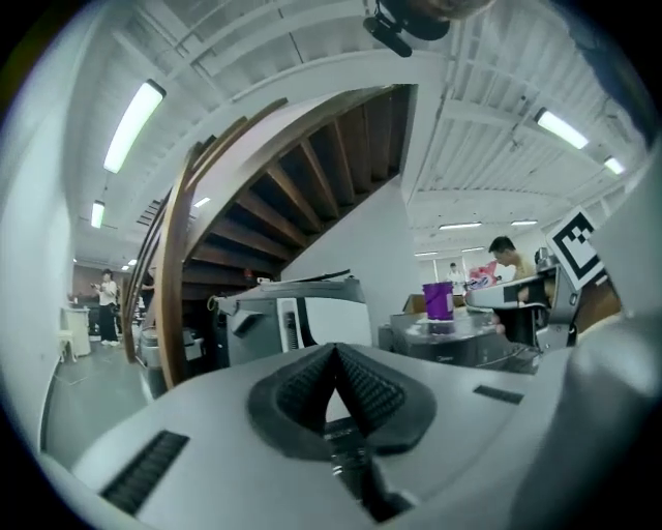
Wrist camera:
Do you think the wooden staircase at x=259, y=197 or point x=269, y=235 is closer to the camera? Tell me briefly. the wooden staircase at x=259, y=197
Along the viewing direction, how far away is point x=240, y=223? No need to be exact. Tell me briefly. Roughly 1.1 metres.
Which is at less depth: point x=460, y=159 or point x=190, y=221? Tell me briefly. Point x=190, y=221 sits closer.
How far is point x=239, y=224 away from the wooden staircase at x=259, y=197? No need to be exact. Tell me briefly. They're about 0.3 metres apart.
Give me the direct distance from point x=456, y=205 to point x=429, y=168. No need to be exact. Tell me briefly. Close to 1.5 metres.
